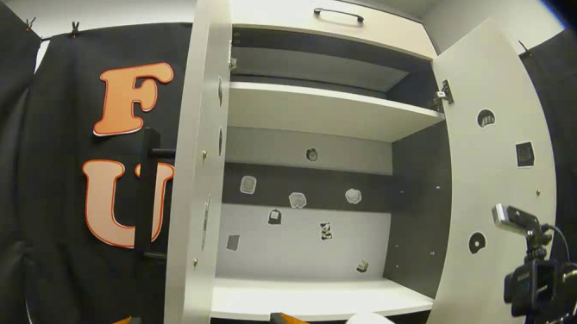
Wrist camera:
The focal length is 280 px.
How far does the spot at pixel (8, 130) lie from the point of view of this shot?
58.7 centimeters.
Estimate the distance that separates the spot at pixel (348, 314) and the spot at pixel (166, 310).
42.3 centimeters.
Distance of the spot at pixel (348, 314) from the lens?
46.1 centimeters.
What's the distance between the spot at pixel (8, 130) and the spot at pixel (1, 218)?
37.3 centimeters.
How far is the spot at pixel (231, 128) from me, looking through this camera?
77.9 centimeters.
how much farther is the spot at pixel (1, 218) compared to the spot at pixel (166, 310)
32.3 centimeters.
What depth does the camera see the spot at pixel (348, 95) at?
58.4 centimeters.
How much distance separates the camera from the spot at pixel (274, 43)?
65.1 centimeters.
